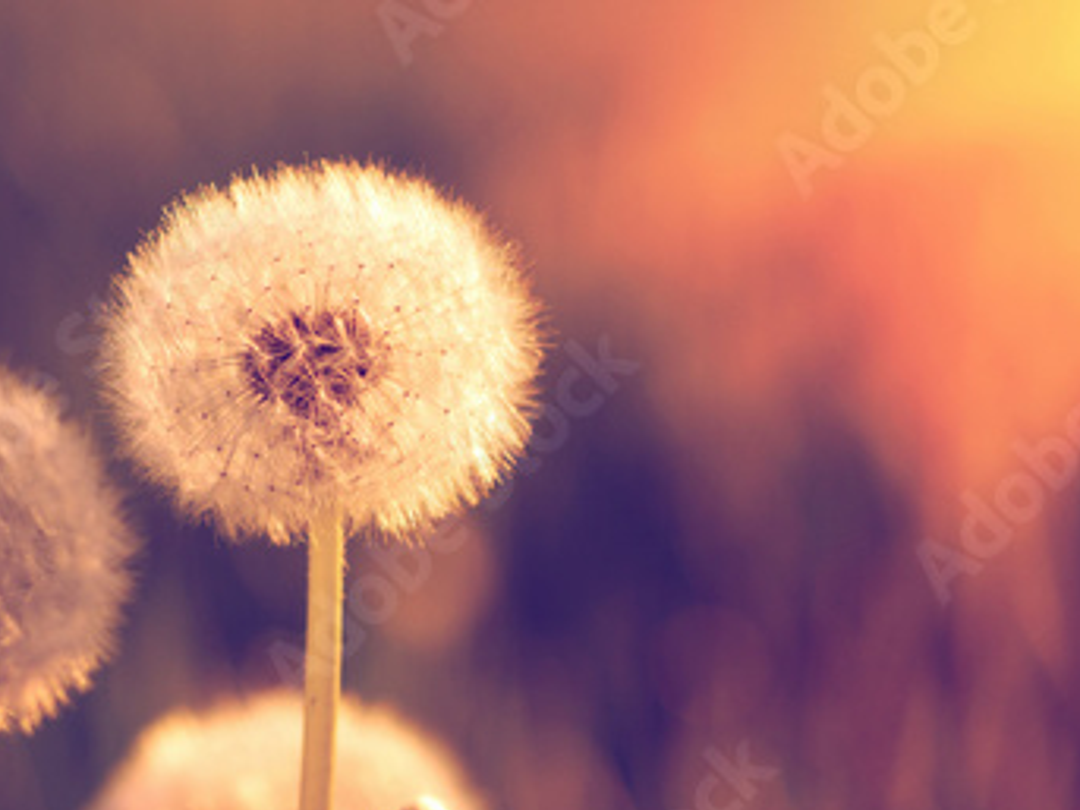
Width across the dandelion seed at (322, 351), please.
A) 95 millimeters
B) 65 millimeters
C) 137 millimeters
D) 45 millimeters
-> D) 45 millimeters
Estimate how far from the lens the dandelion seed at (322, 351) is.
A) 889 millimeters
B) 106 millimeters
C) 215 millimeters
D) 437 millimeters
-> C) 215 millimeters
